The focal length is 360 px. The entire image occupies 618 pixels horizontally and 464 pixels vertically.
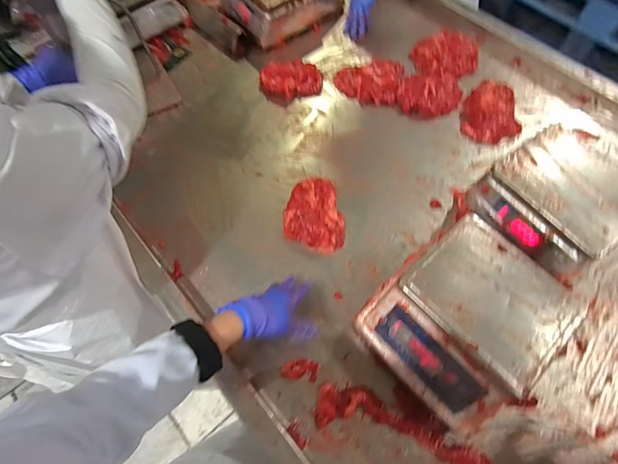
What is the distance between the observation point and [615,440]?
552mm

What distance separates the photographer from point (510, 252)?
535mm

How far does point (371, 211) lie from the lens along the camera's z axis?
29.17 inches

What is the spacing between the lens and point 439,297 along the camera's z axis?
1.654ft

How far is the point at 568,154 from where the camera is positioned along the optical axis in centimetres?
66.8

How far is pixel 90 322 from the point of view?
1.797 ft

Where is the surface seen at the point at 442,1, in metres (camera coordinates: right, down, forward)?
(0.356, -0.615, 0.966)

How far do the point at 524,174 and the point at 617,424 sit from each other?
1.377 feet

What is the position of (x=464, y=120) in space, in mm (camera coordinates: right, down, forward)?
(353, -253, 821)

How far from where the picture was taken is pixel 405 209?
2.426 feet

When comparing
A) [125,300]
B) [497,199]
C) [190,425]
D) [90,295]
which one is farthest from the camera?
[190,425]

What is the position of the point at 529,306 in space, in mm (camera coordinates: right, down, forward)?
(302, 102, 495)

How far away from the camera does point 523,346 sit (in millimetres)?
475

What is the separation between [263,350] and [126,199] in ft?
1.318

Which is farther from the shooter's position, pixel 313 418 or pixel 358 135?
pixel 358 135

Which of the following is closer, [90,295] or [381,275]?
[90,295]

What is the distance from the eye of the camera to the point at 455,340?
485mm

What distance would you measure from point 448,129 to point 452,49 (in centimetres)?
22.7

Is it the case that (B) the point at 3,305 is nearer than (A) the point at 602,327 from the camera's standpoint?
Yes

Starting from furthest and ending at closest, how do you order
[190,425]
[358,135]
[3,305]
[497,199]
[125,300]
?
[190,425] > [358,135] > [497,199] > [125,300] > [3,305]

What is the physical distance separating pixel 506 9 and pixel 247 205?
2.068m

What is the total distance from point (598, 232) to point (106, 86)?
777 mm

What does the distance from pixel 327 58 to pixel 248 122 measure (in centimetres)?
28.1
